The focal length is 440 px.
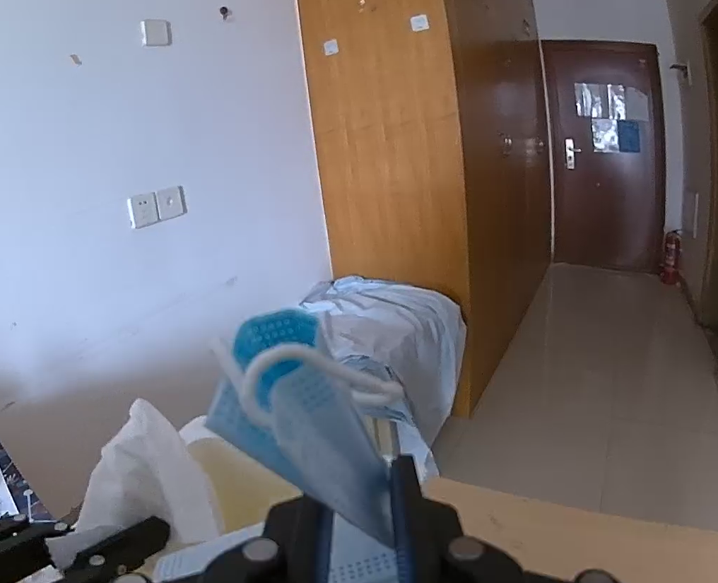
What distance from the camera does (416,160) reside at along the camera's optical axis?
4.816 feet

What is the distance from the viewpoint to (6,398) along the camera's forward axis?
0.723 meters

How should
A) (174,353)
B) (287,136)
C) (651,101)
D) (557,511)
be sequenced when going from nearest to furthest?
(557,511), (174,353), (287,136), (651,101)

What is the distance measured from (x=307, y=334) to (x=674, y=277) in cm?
381.0

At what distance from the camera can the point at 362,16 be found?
1362mm

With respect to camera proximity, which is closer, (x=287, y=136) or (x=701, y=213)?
(x=287, y=136)

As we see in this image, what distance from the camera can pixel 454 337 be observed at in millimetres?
1490

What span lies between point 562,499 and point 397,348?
75.7 centimetres

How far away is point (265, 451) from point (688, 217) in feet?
11.926

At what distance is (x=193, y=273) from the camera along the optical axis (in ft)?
3.987

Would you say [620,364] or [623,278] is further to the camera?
[623,278]

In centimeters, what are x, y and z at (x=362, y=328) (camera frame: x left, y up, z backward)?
(-1.0, -12.1, -139.6)

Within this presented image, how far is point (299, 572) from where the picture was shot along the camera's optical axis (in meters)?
0.067

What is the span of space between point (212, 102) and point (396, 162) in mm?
670

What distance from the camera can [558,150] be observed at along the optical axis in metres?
3.326

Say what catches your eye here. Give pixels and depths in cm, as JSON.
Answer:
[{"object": "tissue", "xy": [148, 475], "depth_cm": 17.2}, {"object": "mask", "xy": [318, 419], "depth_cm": 8.6}]

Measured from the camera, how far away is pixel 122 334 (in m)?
1.017

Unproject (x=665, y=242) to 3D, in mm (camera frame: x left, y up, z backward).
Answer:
(-2563, 518, -2981)
